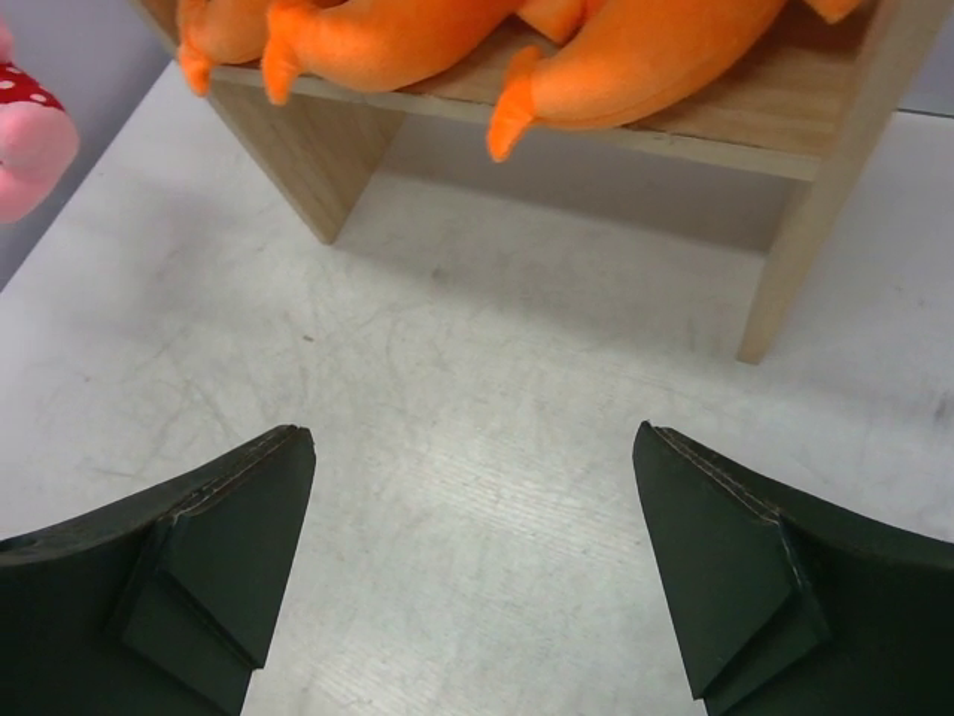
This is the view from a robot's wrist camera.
Query: How far apart sideways are the gripper tips and the polka-dot doll, and in what direction? Round it. Write numbers in words.
Result: left eleven inches
Query: How far is it, along the gripper's heading, from the fingertips to the polka-dot doll? Round it. Write numbers in words.
Result: eleven inches
